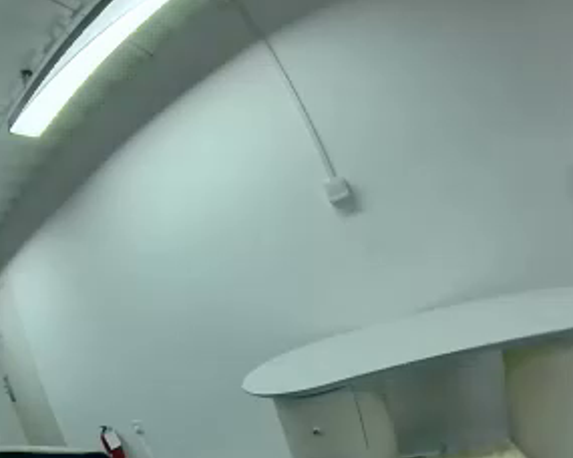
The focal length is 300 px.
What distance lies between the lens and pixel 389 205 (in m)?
1.26

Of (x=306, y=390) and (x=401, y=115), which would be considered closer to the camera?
(x=306, y=390)

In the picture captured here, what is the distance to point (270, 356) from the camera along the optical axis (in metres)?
1.33

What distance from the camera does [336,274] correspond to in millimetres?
1289

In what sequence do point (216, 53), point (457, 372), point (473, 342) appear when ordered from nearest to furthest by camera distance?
point (473, 342) → point (457, 372) → point (216, 53)

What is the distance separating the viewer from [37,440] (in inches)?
72.87

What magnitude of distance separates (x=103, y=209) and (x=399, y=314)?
172.0cm

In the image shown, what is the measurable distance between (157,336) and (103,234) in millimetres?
748

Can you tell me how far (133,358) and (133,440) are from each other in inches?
24.93

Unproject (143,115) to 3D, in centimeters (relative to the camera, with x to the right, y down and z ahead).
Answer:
(-77.0, -69.4, 166.7)

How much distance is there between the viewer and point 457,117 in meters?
1.20

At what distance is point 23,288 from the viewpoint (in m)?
1.96

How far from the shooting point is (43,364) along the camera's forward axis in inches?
72.29

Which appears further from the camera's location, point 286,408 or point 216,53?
point 216,53

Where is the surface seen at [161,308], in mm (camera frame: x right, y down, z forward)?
(-674, 412, 1523)

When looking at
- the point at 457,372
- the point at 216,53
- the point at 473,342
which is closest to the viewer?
the point at 473,342

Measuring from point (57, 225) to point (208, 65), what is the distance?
1478 millimetres

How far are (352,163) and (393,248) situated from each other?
371 millimetres

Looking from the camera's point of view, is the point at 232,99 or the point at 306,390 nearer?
the point at 306,390

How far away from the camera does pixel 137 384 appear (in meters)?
1.53

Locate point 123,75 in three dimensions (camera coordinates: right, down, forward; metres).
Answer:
(-0.924, -1.014, 1.730)

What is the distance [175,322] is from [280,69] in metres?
1.36

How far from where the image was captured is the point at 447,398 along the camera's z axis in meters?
1.11
